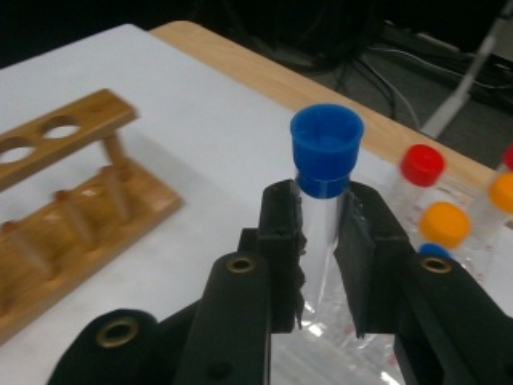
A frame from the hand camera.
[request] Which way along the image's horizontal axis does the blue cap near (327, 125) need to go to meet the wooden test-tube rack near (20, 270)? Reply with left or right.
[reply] Left
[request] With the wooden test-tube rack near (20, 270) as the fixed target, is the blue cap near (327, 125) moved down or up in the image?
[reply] Down
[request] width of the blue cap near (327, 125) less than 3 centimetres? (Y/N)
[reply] Y
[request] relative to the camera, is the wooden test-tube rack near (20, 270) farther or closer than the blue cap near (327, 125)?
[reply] Farther
